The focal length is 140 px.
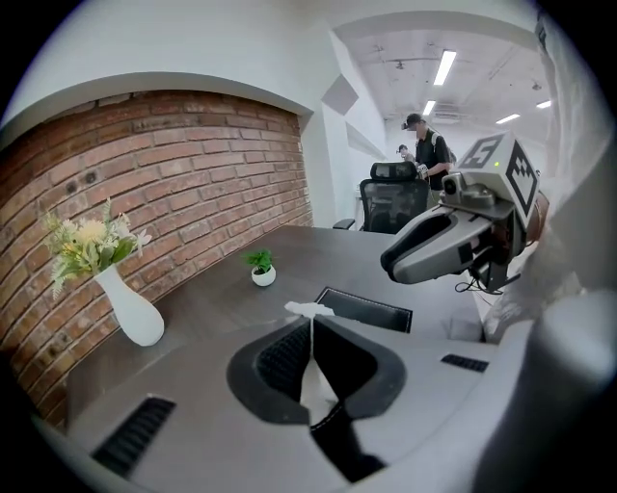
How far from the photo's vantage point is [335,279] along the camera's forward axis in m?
0.362

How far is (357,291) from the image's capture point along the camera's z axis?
31.5cm

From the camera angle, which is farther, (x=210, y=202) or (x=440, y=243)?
(x=210, y=202)

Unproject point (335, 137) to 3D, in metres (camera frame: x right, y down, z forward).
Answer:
(0.175, -0.749, 0.849)

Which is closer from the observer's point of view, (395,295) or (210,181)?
(395,295)

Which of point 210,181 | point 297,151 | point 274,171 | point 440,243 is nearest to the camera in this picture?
point 440,243

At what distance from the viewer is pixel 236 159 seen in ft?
1.765

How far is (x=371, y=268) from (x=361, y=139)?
2.096 meters

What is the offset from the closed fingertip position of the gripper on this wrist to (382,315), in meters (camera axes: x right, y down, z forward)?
(0.078, 0.028, 0.042)

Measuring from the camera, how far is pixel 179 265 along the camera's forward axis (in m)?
0.412

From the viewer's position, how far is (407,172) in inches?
34.65

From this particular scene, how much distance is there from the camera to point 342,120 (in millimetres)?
918

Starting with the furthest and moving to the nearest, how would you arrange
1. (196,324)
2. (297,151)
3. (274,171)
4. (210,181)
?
(297,151)
(274,171)
(210,181)
(196,324)

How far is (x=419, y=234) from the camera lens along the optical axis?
15.0 centimetres

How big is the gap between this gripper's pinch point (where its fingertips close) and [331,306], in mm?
75

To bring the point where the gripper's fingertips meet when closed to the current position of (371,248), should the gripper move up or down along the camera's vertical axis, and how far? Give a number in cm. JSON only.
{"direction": "up", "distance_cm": 4.5}

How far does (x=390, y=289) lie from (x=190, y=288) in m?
0.587

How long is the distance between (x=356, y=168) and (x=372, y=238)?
6.215 feet

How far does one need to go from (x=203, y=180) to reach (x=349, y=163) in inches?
41.38

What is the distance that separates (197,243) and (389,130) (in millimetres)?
5906

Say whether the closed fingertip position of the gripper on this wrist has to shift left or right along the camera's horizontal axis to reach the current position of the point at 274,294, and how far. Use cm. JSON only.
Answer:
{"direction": "left", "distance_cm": 9.5}

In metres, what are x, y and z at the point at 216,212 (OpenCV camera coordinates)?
(-0.368, -0.136, 0.511)

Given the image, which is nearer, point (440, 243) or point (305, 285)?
point (440, 243)

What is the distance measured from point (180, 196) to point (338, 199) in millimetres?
906

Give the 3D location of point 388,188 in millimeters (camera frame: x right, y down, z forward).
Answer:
(602, -448, 992)

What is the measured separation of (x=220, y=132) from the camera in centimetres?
44.4

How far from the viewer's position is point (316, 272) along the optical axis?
15.90 inches
